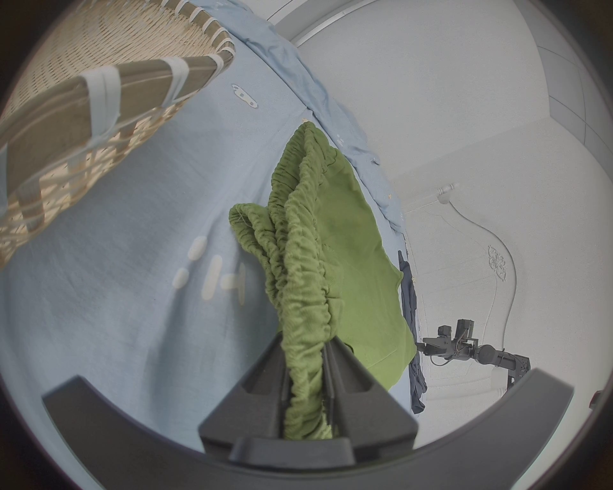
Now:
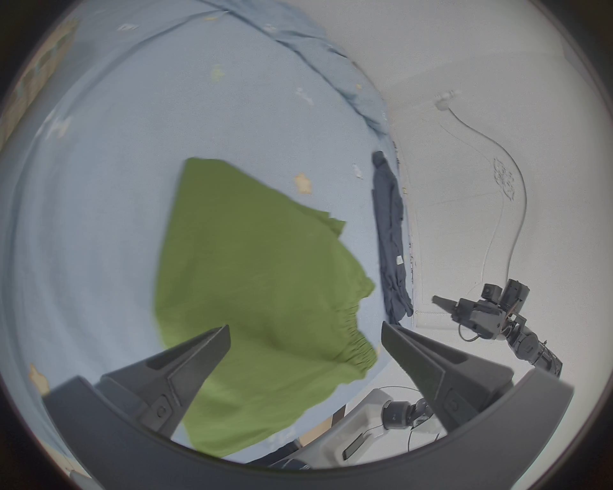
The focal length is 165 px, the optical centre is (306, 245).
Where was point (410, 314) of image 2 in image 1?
[425, 390]
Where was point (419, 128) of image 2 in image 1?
[423, 220]
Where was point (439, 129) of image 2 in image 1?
[441, 221]
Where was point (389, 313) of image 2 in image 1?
[413, 394]
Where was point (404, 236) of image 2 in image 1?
[416, 322]
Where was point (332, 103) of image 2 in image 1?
[376, 219]
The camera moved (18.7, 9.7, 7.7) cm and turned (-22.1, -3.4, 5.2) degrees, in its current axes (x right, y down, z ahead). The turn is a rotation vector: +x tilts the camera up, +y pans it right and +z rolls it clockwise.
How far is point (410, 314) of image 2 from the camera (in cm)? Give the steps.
In image 1: (425, 390)
Lens distortion: too large to triangulate
Depth ≈ 53.5 cm
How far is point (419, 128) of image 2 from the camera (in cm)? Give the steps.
In image 1: (423, 220)
Lens distortion: too large to triangulate
Depth ≈ 78.5 cm
